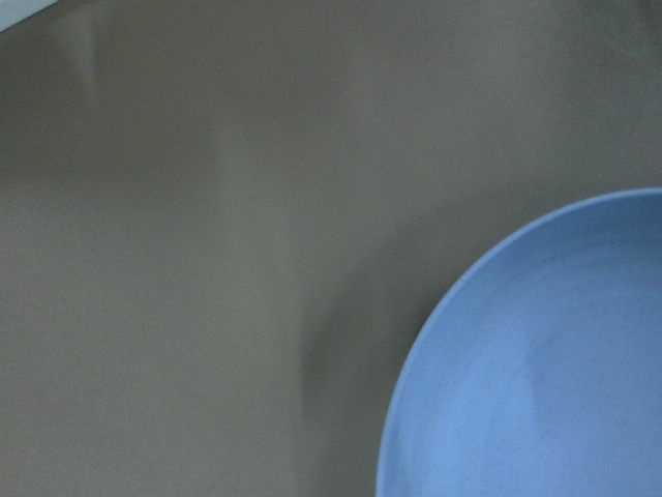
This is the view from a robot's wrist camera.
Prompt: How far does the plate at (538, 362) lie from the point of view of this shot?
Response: About 19.4 cm.

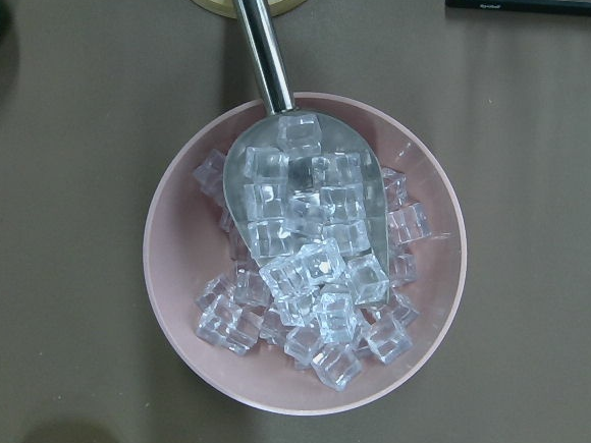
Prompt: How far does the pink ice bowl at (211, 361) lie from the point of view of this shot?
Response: About 31.1 cm.

